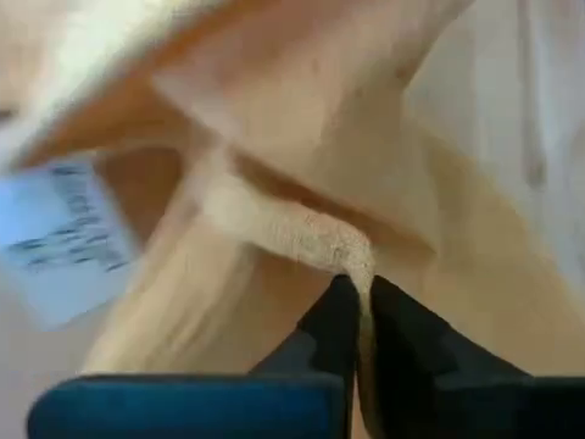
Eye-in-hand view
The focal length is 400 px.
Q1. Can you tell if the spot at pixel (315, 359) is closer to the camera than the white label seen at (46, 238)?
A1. Yes

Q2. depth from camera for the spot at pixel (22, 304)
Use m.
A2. Approximately 0.150 metres

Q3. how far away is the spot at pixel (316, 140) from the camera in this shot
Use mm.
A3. Approximately 146 millimetres

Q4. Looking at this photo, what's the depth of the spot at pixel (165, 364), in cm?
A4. Approximately 14.2 centimetres

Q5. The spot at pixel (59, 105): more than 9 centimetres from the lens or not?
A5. Yes

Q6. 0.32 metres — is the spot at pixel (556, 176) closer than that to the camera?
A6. Yes

